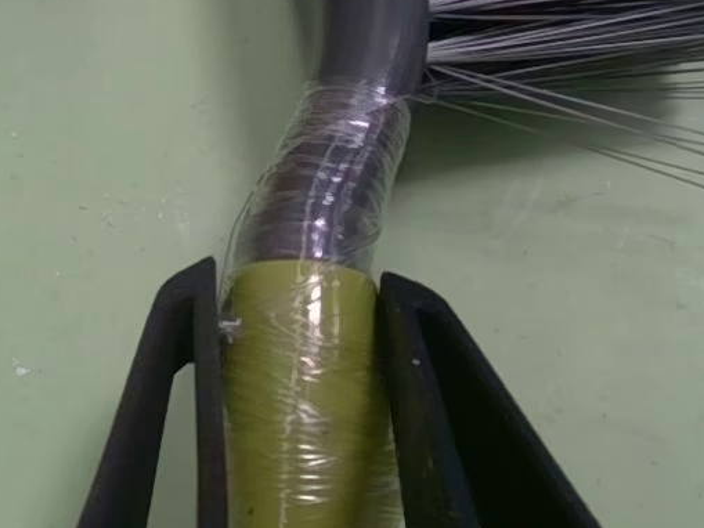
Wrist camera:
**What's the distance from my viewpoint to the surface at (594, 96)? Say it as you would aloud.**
one hundred seventy-three millimetres

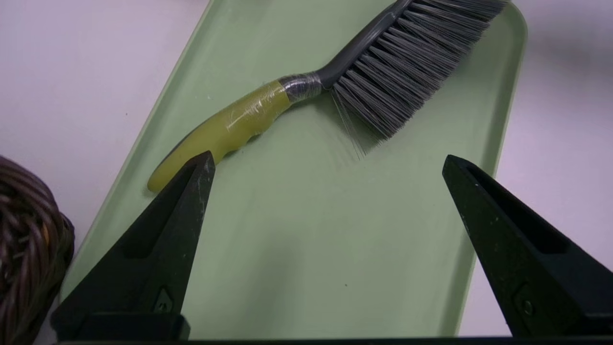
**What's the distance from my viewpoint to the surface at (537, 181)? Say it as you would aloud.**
two hundred sixty-seven millimetres

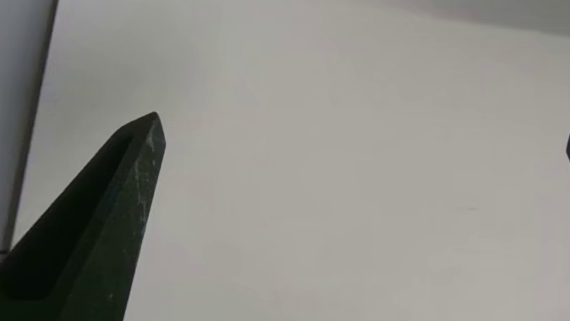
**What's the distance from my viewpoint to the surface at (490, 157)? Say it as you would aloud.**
three hundred sixty-one millimetres

